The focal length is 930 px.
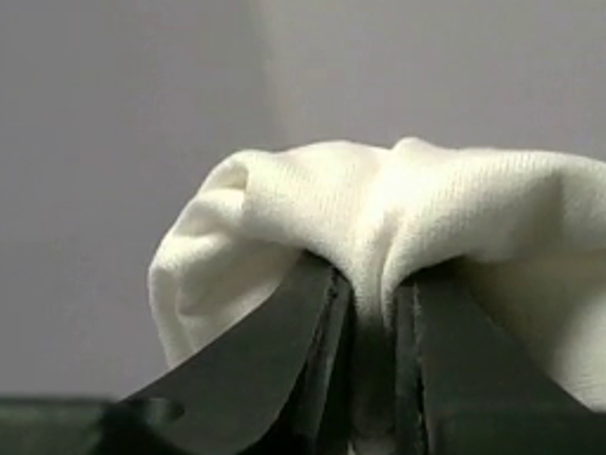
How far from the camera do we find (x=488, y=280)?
131mm

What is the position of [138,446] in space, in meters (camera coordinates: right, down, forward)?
(-0.007, 0.009, 0.042)

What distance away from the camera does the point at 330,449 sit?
94mm

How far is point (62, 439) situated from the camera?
0.120ft

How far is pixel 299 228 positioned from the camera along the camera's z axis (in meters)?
0.133

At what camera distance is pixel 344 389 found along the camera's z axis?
0.352 feet

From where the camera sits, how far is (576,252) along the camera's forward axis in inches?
5.15

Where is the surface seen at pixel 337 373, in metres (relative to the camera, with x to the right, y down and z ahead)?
(0.004, 0.015, 0.100)

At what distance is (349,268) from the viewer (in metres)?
0.120

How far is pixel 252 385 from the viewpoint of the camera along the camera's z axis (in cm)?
8.5

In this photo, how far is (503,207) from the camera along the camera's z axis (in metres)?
0.123

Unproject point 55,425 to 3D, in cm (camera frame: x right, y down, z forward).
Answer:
(-0.9, 0.7, 3.7)
